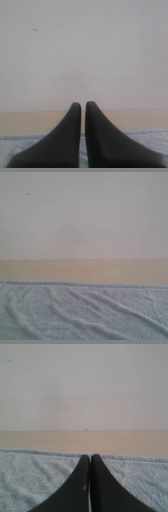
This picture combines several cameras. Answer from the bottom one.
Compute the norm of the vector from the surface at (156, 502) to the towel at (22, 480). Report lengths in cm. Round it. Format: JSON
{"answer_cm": 35}
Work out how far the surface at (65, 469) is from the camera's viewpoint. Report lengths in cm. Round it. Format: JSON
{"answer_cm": 51}
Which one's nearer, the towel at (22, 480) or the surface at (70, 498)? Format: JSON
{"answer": "surface at (70, 498)"}
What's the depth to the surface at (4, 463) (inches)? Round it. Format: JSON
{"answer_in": 23}
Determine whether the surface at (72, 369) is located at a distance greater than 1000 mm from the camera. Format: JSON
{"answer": false}
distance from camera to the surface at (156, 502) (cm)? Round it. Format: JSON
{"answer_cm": 36}
